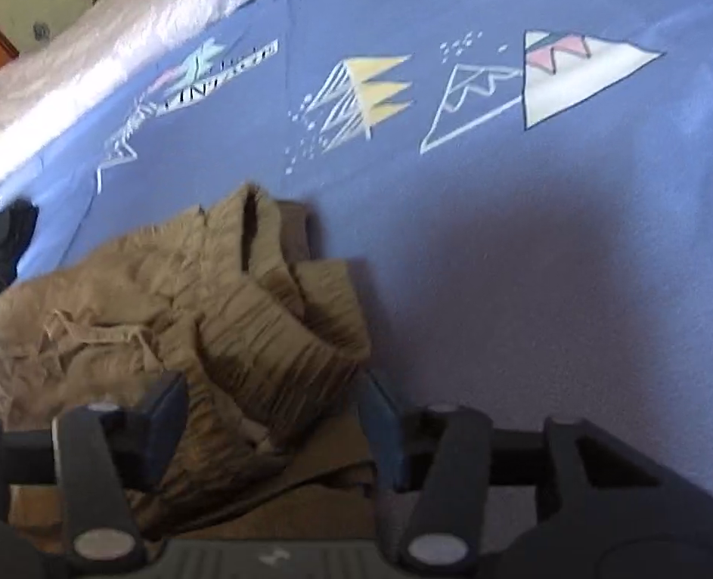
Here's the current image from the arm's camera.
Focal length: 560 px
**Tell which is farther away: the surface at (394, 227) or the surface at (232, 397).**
surface at (394, 227)

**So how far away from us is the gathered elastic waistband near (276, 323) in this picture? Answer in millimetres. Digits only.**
195

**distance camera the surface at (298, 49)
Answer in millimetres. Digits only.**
554

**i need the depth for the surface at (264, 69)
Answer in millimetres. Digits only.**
568

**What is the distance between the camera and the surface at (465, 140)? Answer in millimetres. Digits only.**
310

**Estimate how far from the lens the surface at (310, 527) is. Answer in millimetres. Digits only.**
177

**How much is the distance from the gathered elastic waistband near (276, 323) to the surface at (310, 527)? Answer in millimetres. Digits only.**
71

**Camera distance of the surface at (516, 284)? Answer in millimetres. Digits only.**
230

